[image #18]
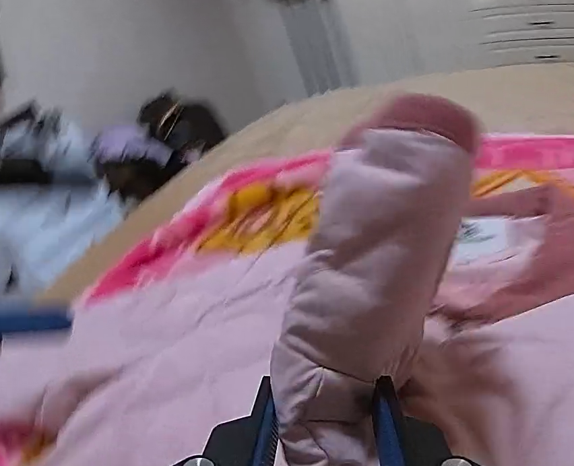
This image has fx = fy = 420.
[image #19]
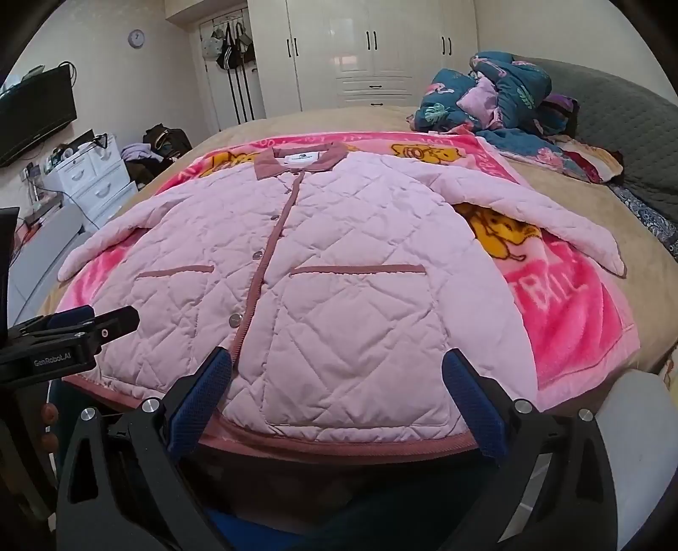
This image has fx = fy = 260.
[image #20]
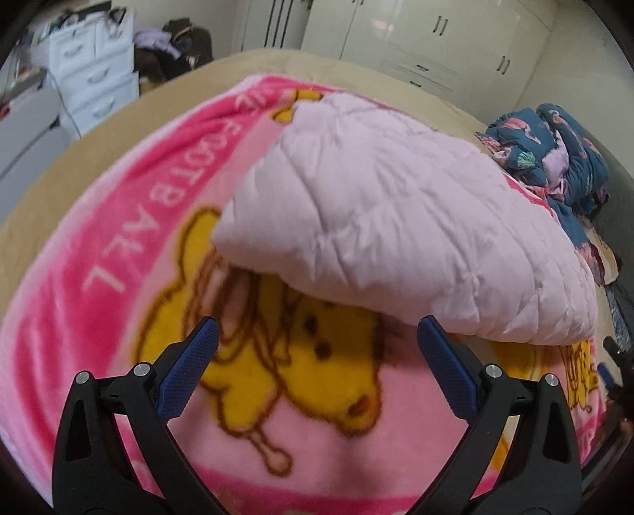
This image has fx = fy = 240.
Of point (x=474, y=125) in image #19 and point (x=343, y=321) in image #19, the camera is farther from point (x=474, y=125) in image #19.
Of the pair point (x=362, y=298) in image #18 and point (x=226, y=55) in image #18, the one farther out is point (x=226, y=55) in image #18.
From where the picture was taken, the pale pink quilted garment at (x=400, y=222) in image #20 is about 13.7 centimeters away.
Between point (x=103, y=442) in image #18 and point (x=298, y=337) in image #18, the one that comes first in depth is point (x=298, y=337) in image #18.
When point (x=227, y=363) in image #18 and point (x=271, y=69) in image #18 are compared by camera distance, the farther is point (x=271, y=69) in image #18.
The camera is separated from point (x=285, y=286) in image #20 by 20.2 centimeters.
